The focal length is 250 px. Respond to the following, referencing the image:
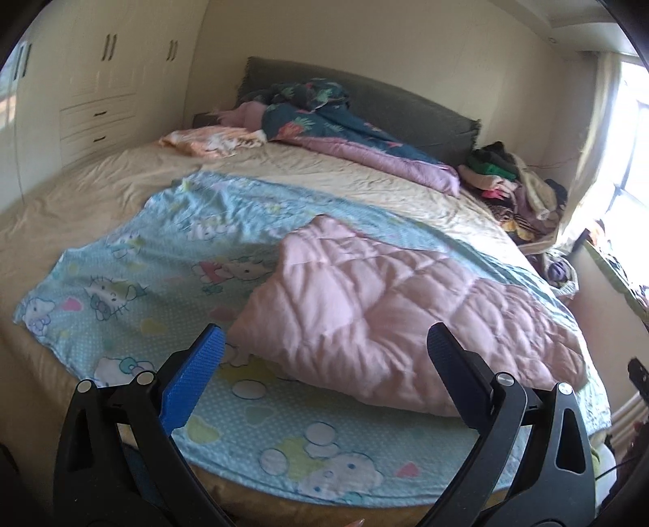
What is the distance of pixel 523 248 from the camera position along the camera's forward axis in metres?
1.509

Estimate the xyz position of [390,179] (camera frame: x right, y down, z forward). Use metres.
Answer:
(0.344, -0.405, 1.218)

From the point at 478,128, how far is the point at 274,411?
8.224 feet

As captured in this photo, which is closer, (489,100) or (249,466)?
(249,466)

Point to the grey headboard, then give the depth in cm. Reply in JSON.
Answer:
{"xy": [405, 109], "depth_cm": 179.6}

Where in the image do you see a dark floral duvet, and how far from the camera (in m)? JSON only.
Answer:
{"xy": [333, 125], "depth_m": 1.330}

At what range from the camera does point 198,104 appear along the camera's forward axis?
6.756ft

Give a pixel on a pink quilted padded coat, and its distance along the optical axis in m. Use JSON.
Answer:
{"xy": [389, 307], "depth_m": 0.266}

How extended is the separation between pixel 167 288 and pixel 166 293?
0.043 feet

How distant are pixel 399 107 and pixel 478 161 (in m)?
0.821

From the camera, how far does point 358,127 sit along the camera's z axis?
142.2 cm

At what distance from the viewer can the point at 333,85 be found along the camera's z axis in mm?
1355

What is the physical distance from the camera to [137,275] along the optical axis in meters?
0.315

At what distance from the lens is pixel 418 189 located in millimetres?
1224

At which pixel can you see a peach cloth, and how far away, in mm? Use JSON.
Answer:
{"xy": [211, 140], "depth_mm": 917}

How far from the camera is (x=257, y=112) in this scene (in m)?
1.343

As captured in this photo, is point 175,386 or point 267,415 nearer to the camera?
point 175,386

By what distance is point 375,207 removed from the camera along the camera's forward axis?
30.98 inches

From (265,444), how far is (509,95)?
10.064 ft

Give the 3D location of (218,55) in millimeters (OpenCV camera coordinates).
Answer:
(-1071, -2061, 1747)

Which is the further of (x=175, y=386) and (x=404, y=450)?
(x=404, y=450)

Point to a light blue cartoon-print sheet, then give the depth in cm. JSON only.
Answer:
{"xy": [162, 259], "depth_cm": 36.1}
